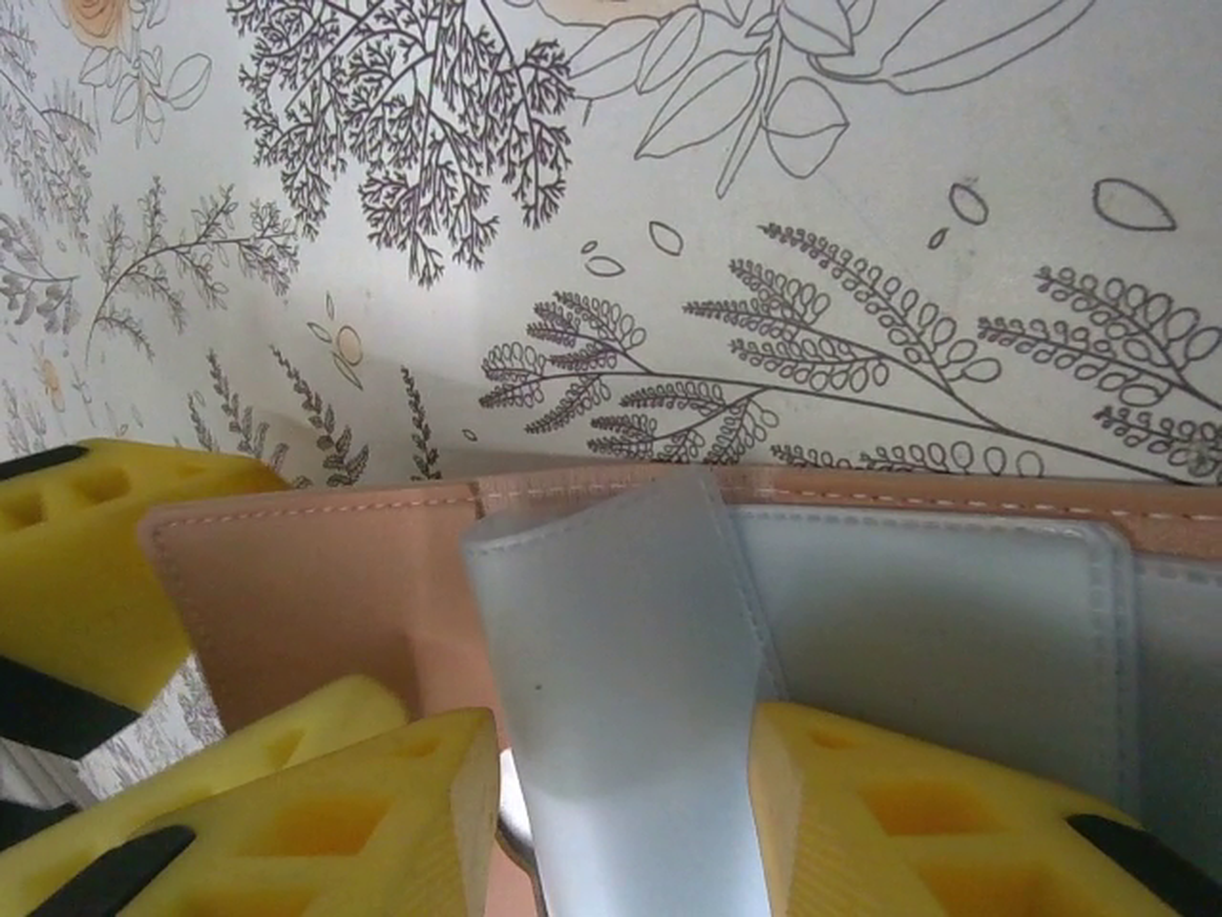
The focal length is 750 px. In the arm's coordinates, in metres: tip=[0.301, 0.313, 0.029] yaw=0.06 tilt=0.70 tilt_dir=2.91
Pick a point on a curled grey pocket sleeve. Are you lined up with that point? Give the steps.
Curled grey pocket sleeve: pixel (611, 650)
Going straight down, the gripper lands at: (626, 742)
Gap right in the image: about -0.001 m
Gap up in the image: about 0.012 m
Image right, in the arm's axes = (cos(yaw), sin(yaw)) = (cos(0.06), sin(0.06)) = (0.998, 0.060)
Image up, in the arm's axes = (-sin(yaw), cos(yaw)) = (-0.060, 0.998)
Move = gap right * image right + gap up * image up = -0.001 * (0.998, 0.060) + 0.012 * (-0.060, 0.998) = (-0.002, 0.012) m
Goal = tip + move = (0.301, 0.313) + (-0.002, 0.012) = (0.299, 0.325) m
Length of the move = sqrt((-0.002)^2 + 0.012^2) = 0.012 m
Lined up (within 0.02 m)? 0.012 < 0.02, so yes
